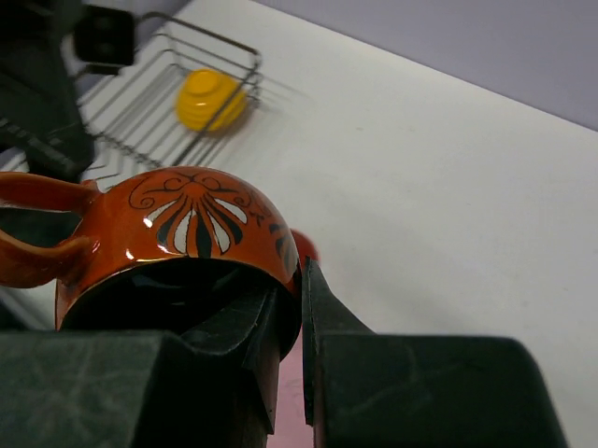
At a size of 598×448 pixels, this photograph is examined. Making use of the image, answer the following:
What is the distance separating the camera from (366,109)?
0.637 metres

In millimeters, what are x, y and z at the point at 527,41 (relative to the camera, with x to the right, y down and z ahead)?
(323, -264, 529)

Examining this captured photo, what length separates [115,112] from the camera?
0.682m

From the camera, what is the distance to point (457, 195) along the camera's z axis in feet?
1.811

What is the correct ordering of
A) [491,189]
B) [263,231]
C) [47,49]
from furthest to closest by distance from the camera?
[491,189], [47,49], [263,231]

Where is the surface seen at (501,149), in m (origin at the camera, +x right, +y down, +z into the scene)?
(0.311, -0.115, 0.579)

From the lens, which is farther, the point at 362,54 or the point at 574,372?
the point at 362,54

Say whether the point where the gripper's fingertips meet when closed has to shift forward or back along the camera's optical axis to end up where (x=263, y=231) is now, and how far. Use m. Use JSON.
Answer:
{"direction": "back", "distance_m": 0.032}

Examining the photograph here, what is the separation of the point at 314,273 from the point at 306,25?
2.451ft

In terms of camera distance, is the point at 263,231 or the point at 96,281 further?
the point at 263,231

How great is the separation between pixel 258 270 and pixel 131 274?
0.034m

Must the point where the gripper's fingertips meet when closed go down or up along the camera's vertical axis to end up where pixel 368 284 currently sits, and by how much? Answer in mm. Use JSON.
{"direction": "down", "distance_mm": 67}

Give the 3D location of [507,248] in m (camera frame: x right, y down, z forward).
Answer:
(0.283, 0.037, 0.510)

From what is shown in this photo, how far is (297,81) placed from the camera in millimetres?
679

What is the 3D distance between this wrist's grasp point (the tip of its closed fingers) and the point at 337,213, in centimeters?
41.2

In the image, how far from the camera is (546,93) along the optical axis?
1.885 ft

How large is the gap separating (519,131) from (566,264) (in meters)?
0.228

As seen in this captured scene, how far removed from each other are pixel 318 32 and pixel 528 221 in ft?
1.722

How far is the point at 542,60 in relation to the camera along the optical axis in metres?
0.538

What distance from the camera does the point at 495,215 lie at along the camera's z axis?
53.3 cm

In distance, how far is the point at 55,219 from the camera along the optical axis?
215 mm

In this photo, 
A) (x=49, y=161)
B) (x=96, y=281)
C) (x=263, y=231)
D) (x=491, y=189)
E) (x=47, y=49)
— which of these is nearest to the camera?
(x=96, y=281)

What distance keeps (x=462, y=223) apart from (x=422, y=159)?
4.82 inches

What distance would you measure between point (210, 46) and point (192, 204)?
0.739m

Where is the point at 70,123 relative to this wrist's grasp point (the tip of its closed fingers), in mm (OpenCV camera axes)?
(-98, -62, 10)

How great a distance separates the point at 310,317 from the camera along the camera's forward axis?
8.7 cm

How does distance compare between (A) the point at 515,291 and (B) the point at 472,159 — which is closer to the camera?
(A) the point at 515,291
